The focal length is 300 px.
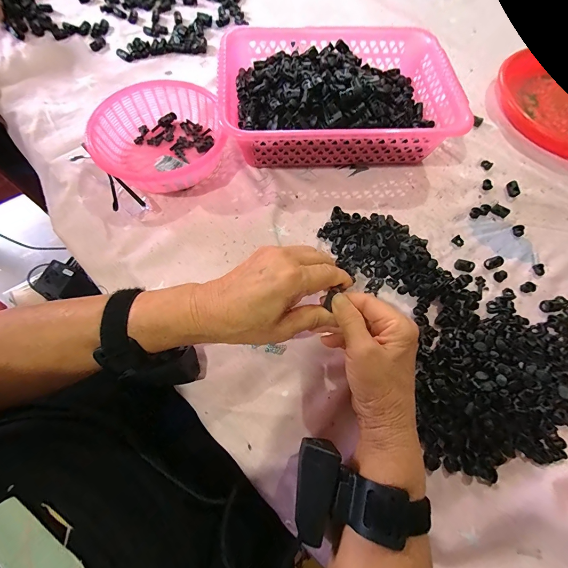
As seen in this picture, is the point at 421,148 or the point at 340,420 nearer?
the point at 340,420

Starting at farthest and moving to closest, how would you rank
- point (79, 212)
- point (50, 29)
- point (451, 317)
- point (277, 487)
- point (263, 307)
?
point (50, 29) → point (79, 212) → point (451, 317) → point (277, 487) → point (263, 307)

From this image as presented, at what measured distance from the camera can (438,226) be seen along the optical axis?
1.278 feet

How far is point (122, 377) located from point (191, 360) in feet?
0.220

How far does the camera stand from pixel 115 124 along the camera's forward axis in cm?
40.9

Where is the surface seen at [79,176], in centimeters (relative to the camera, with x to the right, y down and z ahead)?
(-26.9, -14.1, 39.7)

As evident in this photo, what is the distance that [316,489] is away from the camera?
0.776 feet

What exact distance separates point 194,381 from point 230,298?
11.8 cm

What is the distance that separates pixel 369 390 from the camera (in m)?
0.235

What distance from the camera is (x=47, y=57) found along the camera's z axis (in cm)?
49.1

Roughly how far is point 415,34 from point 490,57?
217 mm

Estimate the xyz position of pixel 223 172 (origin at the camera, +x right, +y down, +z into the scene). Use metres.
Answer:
(-0.083, -0.152, 0.411)

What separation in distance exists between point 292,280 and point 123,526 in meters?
0.273

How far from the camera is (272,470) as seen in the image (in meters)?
0.275

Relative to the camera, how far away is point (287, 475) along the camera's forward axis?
26.9 cm

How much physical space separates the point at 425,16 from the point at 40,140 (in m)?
0.726

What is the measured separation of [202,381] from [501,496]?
29.2 centimetres

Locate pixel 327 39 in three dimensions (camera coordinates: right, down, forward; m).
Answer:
(0.063, -0.357, 0.440)

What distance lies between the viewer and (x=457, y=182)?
418 mm

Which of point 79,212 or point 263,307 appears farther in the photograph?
point 79,212

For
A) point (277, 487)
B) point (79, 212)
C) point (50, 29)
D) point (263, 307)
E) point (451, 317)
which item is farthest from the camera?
point (50, 29)

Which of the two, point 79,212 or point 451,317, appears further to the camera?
point 79,212

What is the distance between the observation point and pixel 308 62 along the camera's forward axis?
0.393 meters
